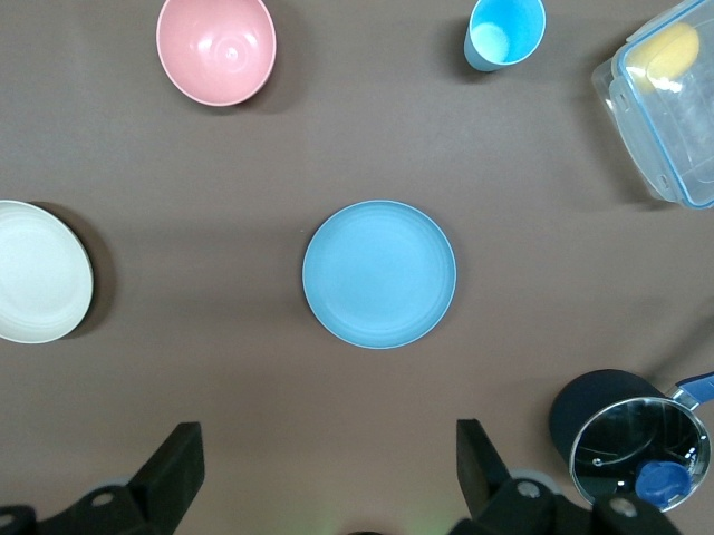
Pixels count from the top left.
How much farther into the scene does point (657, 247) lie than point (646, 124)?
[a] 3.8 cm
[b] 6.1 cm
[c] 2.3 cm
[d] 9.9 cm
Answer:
[d] 9.9 cm
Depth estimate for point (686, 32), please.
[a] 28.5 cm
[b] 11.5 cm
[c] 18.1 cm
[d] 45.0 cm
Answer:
[d] 45.0 cm
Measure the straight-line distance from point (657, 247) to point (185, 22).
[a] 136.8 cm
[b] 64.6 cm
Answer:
[b] 64.6 cm
